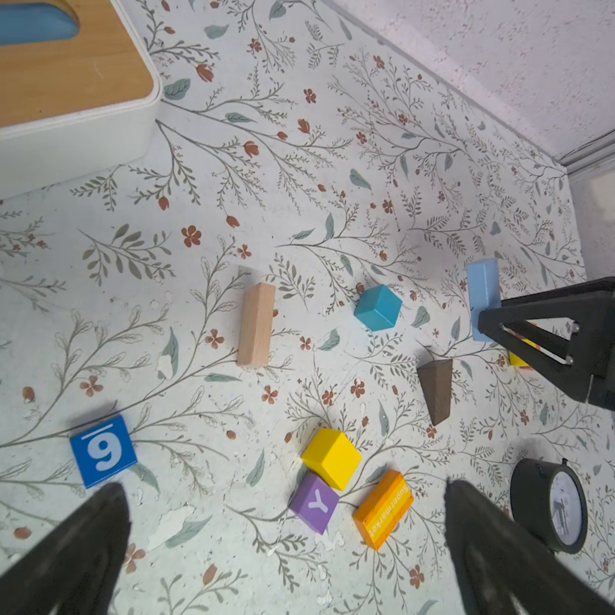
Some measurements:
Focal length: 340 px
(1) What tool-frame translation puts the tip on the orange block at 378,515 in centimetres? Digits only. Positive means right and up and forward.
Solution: [7.7, -19.6, 12.6]
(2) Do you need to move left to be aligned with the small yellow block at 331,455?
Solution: no
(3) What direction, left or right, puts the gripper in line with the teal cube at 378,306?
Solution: right
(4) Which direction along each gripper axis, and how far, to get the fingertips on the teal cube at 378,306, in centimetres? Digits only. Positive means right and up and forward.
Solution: [8.5, -5.9, 22.6]
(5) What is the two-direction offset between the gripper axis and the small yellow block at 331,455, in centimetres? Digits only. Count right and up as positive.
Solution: [3.3, -13.0]
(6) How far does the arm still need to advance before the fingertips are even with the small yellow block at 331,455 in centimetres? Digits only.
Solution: 12.8
